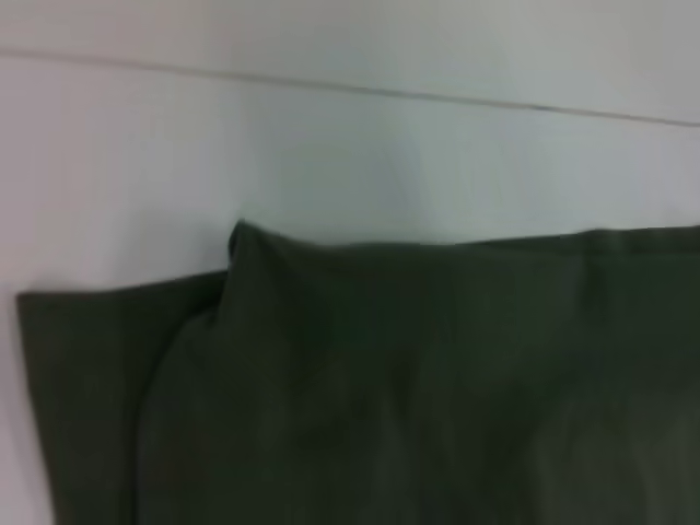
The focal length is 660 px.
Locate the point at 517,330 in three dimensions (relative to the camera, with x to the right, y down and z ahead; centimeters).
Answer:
(9.3, 3.4, 35.5)

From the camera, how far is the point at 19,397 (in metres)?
0.25

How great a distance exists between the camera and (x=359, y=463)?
27.1 centimetres

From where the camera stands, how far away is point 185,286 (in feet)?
0.94

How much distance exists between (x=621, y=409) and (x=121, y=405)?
0.27 m

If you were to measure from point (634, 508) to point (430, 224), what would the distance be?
7.38 inches

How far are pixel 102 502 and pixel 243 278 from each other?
97mm

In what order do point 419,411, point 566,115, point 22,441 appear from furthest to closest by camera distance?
point 566,115 → point 419,411 → point 22,441

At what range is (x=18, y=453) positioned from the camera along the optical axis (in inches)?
9.50

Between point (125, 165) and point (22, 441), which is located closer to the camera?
point (22, 441)

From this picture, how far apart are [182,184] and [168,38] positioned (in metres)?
0.08

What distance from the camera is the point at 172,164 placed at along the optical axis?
315 millimetres

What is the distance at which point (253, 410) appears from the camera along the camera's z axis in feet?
0.84

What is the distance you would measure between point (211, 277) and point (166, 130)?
79mm

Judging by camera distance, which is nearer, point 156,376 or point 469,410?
point 156,376

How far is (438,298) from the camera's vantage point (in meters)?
0.33

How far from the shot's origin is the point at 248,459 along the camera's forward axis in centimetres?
25.2

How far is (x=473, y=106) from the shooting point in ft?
1.44

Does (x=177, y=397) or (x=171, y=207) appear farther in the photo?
(x=171, y=207)

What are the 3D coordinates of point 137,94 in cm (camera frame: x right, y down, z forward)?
(-9.8, -8.2, 32.1)

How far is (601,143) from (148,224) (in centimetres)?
34.4

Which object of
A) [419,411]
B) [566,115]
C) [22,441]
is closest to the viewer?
[22,441]

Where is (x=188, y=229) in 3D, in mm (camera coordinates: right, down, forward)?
(-71, -17, 306)
